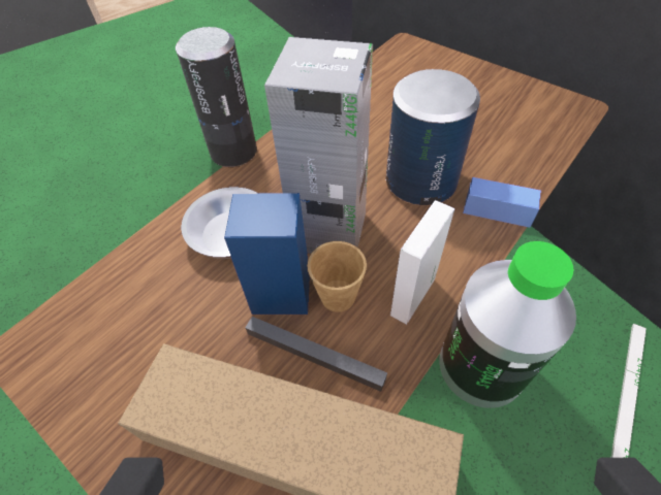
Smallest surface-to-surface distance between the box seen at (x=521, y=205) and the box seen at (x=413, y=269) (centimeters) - 9 centimeters
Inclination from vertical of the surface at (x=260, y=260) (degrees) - 0 degrees
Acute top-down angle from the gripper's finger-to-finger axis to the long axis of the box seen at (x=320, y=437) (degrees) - 17 degrees
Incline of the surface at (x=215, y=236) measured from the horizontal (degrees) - 0 degrees
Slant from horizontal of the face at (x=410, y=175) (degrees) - 90 degrees
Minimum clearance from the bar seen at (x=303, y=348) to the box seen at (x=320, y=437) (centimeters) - 3 centimeters
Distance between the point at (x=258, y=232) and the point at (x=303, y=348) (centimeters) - 11 centimeters
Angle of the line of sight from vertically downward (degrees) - 37 degrees
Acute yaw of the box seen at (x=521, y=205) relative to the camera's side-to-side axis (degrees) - 18 degrees
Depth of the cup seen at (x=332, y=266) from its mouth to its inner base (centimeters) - 4 centimeters
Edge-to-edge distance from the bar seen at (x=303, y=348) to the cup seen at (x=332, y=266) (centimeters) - 3 centimeters
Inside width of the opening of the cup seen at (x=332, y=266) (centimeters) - 4 centimeters
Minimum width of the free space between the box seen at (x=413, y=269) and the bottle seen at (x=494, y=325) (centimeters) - 3 centimeters
